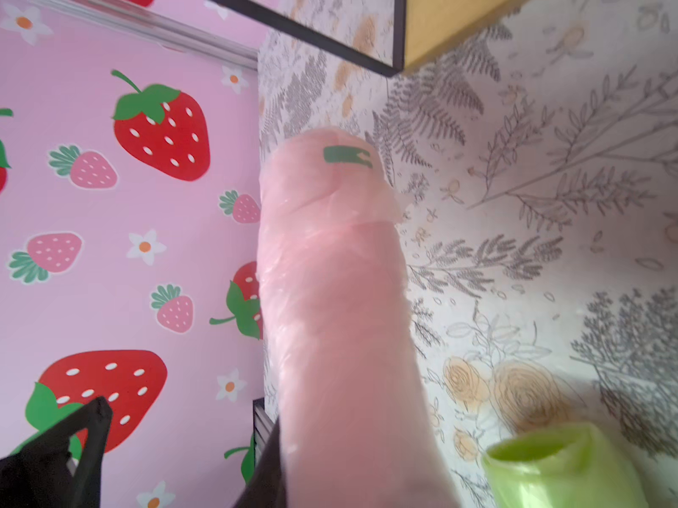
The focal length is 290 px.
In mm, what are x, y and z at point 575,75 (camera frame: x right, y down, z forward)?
(116, -82, 138)

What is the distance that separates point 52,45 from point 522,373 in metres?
0.795

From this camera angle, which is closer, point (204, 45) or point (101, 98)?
point (101, 98)

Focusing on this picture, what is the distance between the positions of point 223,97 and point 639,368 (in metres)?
0.745

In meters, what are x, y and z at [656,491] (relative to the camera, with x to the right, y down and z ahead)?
(0.128, 0.089, 0.116)

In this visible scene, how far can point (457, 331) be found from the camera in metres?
0.195

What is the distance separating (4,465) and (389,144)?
1.106 feet

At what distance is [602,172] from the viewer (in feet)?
0.424

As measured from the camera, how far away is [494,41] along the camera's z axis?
0.172 meters

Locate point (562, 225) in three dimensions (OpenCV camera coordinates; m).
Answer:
(0.113, -0.014, 0.143)

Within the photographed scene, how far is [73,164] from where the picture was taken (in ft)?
1.627

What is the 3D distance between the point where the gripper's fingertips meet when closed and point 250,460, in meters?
0.662

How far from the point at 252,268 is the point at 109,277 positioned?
25.5 cm

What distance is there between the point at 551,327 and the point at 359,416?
0.134 metres

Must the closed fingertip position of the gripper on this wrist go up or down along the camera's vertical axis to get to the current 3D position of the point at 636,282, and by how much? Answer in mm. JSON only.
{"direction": "up", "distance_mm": 38}

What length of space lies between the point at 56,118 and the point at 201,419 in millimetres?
573

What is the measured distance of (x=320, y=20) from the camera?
36.7 centimetres

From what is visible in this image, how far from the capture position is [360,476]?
2.45 inches

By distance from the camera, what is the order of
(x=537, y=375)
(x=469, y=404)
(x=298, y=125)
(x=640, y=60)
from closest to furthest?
(x=640, y=60) < (x=537, y=375) < (x=469, y=404) < (x=298, y=125)

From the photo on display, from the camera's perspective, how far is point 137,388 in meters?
0.523

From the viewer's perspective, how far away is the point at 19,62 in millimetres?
468

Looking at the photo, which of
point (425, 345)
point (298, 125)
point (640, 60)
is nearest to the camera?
point (640, 60)

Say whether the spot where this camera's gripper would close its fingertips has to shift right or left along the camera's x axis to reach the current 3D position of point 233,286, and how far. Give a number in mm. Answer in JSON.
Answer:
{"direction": "left", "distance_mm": 230}

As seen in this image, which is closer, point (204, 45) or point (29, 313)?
point (29, 313)

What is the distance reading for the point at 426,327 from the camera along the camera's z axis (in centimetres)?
21.8

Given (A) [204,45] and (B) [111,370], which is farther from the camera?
(A) [204,45]

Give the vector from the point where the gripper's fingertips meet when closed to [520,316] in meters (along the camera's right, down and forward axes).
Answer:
(0.101, -0.016, 0.064)
